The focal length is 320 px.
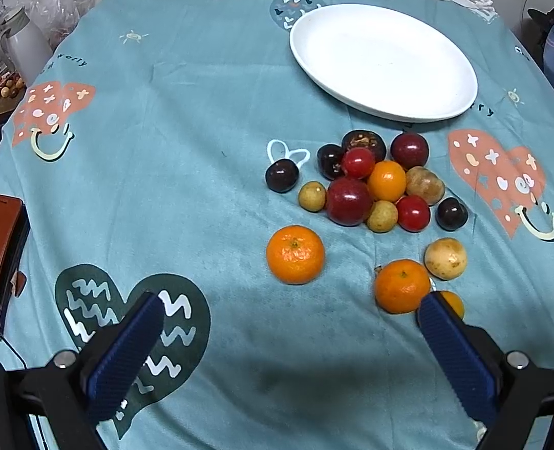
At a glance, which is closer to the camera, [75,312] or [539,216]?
[75,312]

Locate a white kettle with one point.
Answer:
(22, 42)

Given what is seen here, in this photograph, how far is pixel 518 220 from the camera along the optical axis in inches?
10.79

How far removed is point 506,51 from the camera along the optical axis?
15.68 inches

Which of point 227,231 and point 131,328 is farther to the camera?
point 227,231

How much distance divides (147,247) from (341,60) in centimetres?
32.2

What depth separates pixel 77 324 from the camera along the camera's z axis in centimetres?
20.9

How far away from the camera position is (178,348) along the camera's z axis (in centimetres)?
22.3

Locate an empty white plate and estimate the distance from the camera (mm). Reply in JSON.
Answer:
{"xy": [444, 103], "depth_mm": 334}

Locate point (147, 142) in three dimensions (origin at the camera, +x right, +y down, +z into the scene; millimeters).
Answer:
(-138, -86, 305)

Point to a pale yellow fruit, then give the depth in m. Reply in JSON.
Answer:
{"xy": [445, 258], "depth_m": 0.233}

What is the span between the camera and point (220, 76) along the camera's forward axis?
347mm

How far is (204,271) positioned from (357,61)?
0.32m

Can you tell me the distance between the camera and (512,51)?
1.310 feet

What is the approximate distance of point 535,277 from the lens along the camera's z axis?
24.5cm

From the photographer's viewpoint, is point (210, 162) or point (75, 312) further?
point (210, 162)

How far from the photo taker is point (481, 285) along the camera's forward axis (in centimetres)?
24.7

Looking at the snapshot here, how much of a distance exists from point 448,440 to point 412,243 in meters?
0.18

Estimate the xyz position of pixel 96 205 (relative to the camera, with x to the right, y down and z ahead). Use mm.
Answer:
(-178, -16, 273)

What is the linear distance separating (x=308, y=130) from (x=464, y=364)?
0.28m
